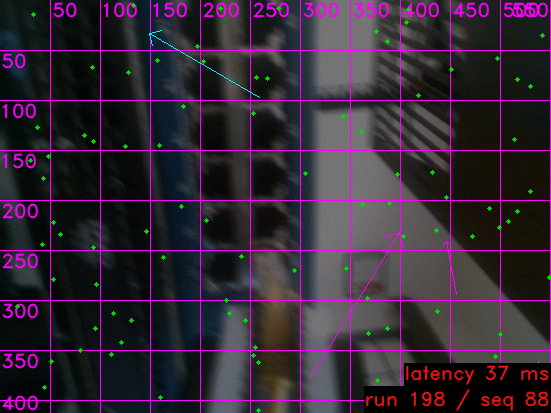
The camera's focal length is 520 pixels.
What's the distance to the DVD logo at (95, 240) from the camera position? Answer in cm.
About 13.5 cm
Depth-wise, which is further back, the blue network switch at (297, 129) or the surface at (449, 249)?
The surface at (449, 249)
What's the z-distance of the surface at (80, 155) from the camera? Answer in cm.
About 12.5 cm
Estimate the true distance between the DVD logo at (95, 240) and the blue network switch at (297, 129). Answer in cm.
About 6.0 cm
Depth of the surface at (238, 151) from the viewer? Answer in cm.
About 14.3 cm
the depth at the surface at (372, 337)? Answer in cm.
About 439.4 cm
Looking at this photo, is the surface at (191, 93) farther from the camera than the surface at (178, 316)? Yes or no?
No
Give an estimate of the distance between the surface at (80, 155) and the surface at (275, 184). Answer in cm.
About 5.3 cm
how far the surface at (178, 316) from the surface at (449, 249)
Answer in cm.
About 442.8 cm
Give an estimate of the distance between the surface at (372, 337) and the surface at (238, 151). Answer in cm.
About 446.3 cm
